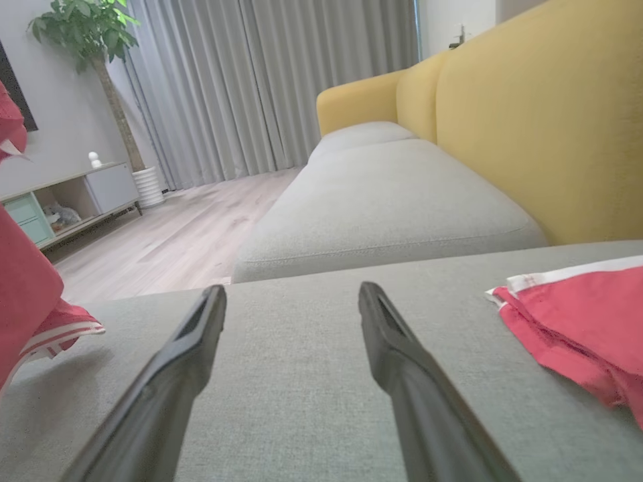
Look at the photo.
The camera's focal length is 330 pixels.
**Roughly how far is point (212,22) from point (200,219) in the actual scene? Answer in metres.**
2.178 m.

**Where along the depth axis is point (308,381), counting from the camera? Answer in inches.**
9.4 in.

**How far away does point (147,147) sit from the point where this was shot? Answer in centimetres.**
365.0 cm.

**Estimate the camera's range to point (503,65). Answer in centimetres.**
78.9 cm.

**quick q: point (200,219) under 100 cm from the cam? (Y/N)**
N.

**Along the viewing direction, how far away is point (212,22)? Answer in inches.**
128.0 in.

